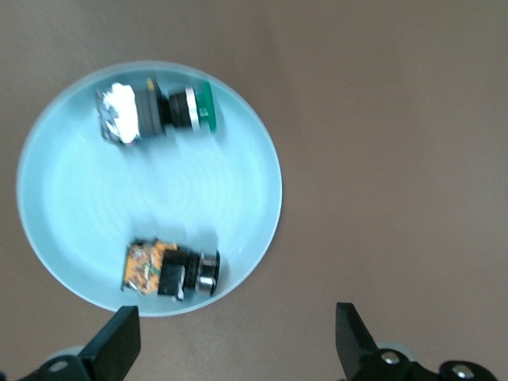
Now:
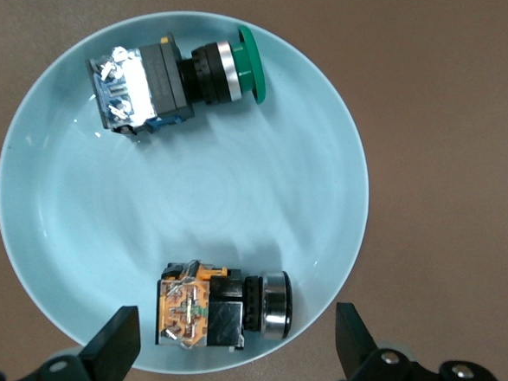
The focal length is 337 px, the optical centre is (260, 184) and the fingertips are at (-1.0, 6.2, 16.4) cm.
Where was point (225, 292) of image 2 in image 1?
[174, 260]
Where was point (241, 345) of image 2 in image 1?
[181, 297]
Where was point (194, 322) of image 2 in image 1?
[150, 278]
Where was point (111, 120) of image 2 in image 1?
[108, 133]
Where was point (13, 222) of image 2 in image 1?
[28, 198]
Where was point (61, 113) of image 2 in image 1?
[70, 124]
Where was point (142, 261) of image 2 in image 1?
[115, 234]
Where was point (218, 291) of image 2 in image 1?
[169, 259]
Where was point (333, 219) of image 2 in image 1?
[257, 217]
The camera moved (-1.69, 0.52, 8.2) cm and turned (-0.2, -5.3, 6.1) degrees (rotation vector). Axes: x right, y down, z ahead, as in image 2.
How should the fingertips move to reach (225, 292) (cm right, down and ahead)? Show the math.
Match in image 1: (174, 260)
Lens distortion: small
Corrected for the turn = (174, 260) rotated by (0.2, 5.3, -6.1) degrees = (215, 264)
Parallax in y = 264 - 292 = -28 px
Pixels from centre = 264 - 184 = 80 px
Depth = (focal length * move down - pixels from centre * move ahead) / parallax = (337 * 0.52 - 80 * 8.2) / (-28) = (175.24 - 656) / (-28) = -480.76 / (-28) = 17.2 cm
Right of the camera = (x - centre x) * depth / focal length = (225 - 260) * 17.2 / 337 = -1.8 cm
Down from the camera = (y - centre y) * depth / focal length = (292 - 184) * 17.2 / 337 = 5.5 cm
Offset = (right, down, depth) - fingertips = (-1.8, 5.5, 17.2) - (-1.0, 6.2, 16.4) = (-0.8, -0.7, 0.8) cm
Between the fingers? maybe
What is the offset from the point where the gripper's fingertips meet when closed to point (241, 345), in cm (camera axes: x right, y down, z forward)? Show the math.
Match in image 1: (181, 297)
Lens distortion: small
Corrected for the turn = (181, 297) rotated by (0.2, 5.3, -6.1) degrees = (225, 300)
Parallax in y = 300 - 345 = -45 px
Pixels from centre = 300 - 184 = 116 px
Depth = (focal length * move down - pixels from centre * move ahead) / parallax = (337 * 0.52 - 116 * 8.2) / (-45) = (175.24 - 951.2) / (-45) = -775.96 / (-45) = 17.2 cm
Right of the camera = (x - centre x) * depth / focal length = (241 - 260) * 17.2 / 337 = -1.0 cm
Down from the camera = (y - centre y) * depth / focal length = (345 - 184) * 17.2 / 337 = 8.2 cm
Offset = (right, down, depth) - fingertips = (-1.0, 8.2, 17.2) - (-1.0, 6.2, 16.4) = (0.0, 2.0, 0.8) cm
Between the fingers? no
